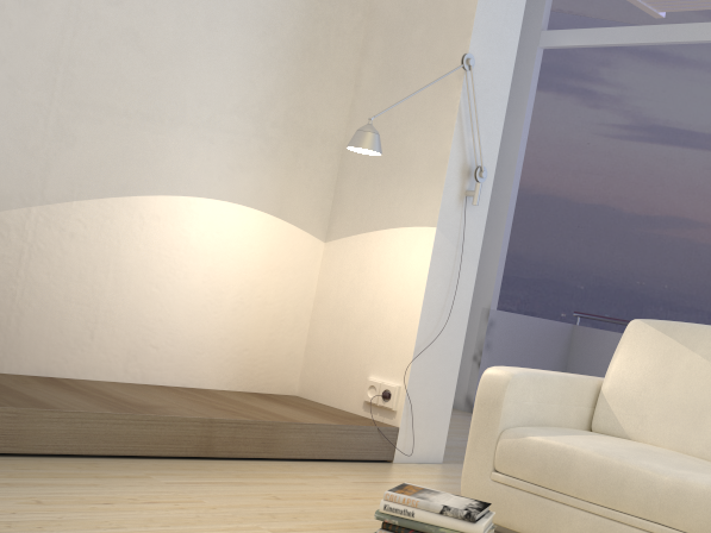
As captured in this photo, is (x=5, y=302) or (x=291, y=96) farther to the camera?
(x=291, y=96)

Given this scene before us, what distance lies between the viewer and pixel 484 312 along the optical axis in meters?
7.78

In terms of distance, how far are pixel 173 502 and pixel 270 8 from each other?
2538 mm

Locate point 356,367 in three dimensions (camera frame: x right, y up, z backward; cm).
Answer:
(1, -48, -504)

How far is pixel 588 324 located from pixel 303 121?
6618 mm

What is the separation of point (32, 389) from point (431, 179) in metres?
2.02

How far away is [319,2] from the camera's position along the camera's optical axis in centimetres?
510

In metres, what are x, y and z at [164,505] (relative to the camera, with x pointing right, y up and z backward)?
(-0.58, -0.72, -3.21)

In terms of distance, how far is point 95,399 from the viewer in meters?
3.96

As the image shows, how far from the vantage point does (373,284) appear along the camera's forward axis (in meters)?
5.04

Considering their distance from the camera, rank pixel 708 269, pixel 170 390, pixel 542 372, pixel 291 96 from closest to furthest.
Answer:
pixel 542 372 → pixel 170 390 → pixel 291 96 → pixel 708 269

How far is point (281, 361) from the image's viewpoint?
5.20 m

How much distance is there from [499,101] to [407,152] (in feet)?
1.66

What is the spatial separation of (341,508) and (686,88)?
8617mm

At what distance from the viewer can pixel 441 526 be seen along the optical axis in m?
3.16

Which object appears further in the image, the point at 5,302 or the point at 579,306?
the point at 579,306

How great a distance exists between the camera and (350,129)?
530cm

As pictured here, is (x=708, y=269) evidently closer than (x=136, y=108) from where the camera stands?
No

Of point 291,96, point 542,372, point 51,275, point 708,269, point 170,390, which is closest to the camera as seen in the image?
point 542,372

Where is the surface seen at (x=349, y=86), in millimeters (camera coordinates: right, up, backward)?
(-30, 910, -5309)

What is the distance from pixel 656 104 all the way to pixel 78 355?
8185mm

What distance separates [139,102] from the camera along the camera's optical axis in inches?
176

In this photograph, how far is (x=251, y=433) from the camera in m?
4.18
